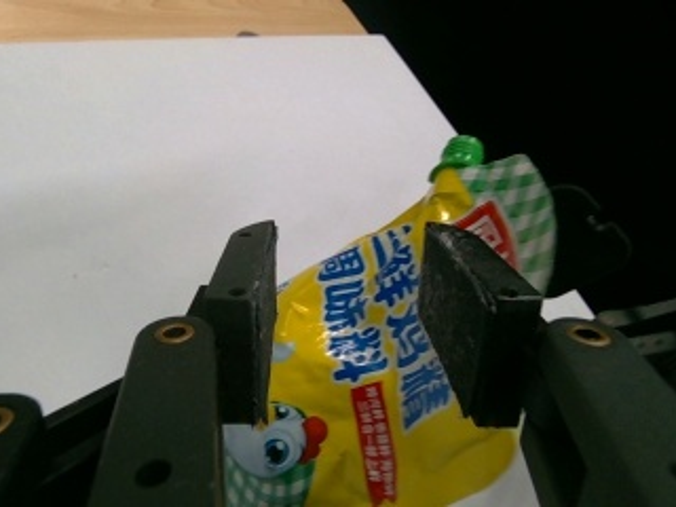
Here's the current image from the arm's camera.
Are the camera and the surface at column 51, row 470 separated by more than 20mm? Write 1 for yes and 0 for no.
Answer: 1
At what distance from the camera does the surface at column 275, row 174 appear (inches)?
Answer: Around 14.8in
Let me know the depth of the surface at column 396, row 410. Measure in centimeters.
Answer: Around 15.6cm
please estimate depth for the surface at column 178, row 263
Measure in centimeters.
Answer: Around 28.3cm
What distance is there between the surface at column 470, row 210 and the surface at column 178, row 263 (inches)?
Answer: Around 7.4in
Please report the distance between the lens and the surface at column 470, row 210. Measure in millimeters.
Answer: Around 173mm
